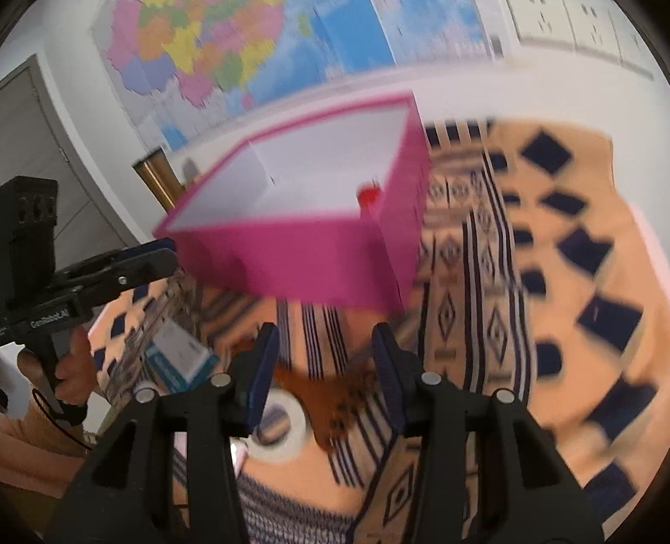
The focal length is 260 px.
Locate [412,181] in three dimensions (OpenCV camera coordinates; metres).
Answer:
(0.066, -0.077, 0.208)

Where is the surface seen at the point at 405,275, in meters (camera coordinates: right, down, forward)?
(0.054, 0.003, 0.195)

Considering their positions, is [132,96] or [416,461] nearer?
[416,461]

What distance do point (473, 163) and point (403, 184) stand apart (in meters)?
0.189

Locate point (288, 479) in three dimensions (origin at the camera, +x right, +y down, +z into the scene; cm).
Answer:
(-3.1, 14.7, 13.9)

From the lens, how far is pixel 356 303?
0.214 metres

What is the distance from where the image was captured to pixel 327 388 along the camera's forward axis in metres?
0.181

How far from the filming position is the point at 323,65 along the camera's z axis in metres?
0.295

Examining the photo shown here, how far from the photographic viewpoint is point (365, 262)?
16.4 centimetres

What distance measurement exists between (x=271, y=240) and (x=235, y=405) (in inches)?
5.05

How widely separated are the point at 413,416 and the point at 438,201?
26.7 cm

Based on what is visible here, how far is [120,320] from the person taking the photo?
1.180ft

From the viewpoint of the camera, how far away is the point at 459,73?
232 millimetres

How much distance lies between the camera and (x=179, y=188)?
0.520 meters

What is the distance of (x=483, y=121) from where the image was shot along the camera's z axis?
0.256 meters

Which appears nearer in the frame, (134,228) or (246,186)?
(246,186)

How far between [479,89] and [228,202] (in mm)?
405

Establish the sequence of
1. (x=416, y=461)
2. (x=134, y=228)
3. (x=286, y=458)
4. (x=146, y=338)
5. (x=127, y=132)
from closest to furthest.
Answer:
(x=416, y=461), (x=286, y=458), (x=146, y=338), (x=127, y=132), (x=134, y=228)

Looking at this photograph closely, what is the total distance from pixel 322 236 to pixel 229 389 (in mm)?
108

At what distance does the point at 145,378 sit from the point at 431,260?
0.358m

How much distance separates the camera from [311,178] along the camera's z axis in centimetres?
41.3

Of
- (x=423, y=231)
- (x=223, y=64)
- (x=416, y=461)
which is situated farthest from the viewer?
(x=223, y=64)

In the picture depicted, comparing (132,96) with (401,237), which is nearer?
(401,237)
